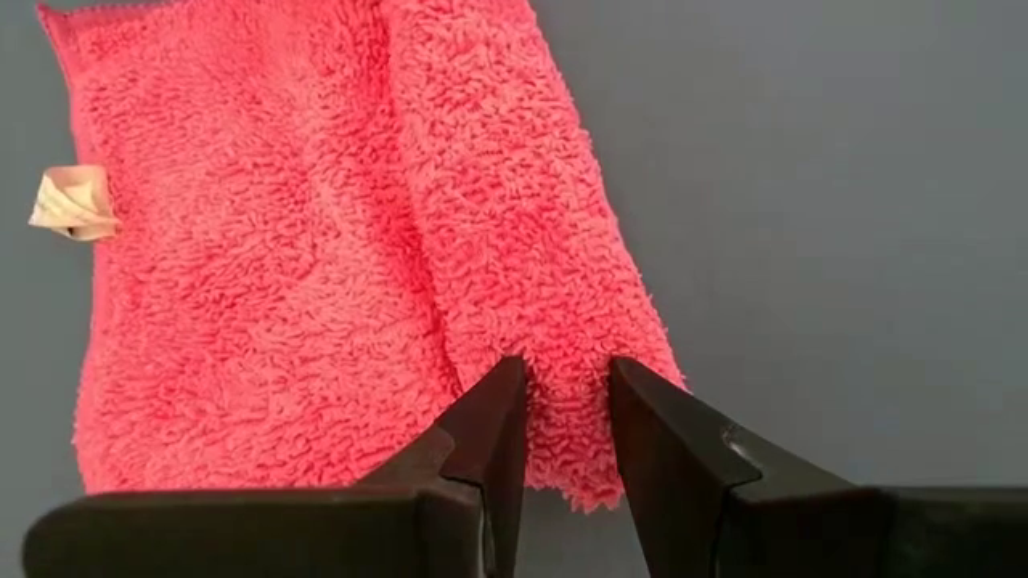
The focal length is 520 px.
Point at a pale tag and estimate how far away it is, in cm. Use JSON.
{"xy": [71, 203], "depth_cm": 13.3}
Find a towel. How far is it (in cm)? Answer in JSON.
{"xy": [355, 241], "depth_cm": 13.1}
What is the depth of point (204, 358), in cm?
12.7
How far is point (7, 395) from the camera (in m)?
0.134
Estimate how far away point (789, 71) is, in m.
0.137
